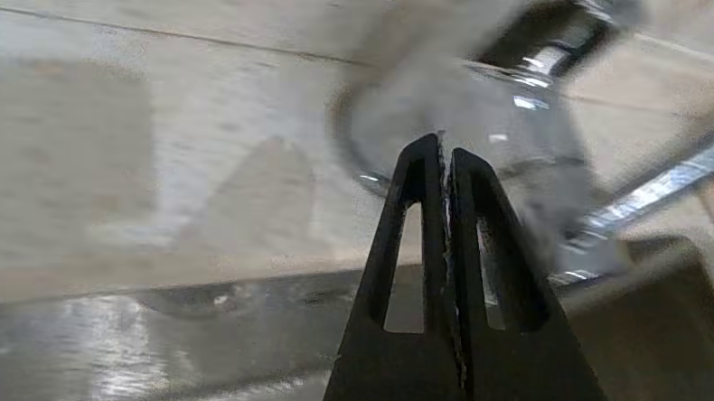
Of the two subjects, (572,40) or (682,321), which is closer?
(572,40)

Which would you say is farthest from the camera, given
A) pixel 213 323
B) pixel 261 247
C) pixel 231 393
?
pixel 231 393

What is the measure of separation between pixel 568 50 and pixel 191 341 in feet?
0.668

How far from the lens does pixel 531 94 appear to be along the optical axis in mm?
197

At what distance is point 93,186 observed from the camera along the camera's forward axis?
0.610 ft

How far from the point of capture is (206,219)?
0.665ft

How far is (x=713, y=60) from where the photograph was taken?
42.1cm

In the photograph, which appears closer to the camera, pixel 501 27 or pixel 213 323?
pixel 501 27

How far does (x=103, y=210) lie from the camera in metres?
0.185

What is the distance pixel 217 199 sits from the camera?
0.208 meters

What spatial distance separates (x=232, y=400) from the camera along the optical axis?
0.398 m

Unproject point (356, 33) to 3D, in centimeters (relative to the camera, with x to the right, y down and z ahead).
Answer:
(0.0, -7.6, 26.4)

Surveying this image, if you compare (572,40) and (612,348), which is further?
(612,348)

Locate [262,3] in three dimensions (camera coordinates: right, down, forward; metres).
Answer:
(-0.038, -0.080, 0.238)

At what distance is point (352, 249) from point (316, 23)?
100mm

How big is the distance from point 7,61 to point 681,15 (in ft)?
1.207

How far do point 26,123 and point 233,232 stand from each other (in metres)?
0.072

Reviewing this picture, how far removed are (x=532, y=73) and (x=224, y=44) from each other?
122 mm

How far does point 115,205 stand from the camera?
187 millimetres

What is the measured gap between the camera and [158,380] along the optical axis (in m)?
0.319

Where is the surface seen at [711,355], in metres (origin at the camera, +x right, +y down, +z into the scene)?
(0.246, 0.107, 0.398)

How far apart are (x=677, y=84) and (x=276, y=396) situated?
0.372 metres

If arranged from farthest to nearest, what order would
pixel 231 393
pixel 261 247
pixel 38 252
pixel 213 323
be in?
1. pixel 231 393
2. pixel 213 323
3. pixel 261 247
4. pixel 38 252
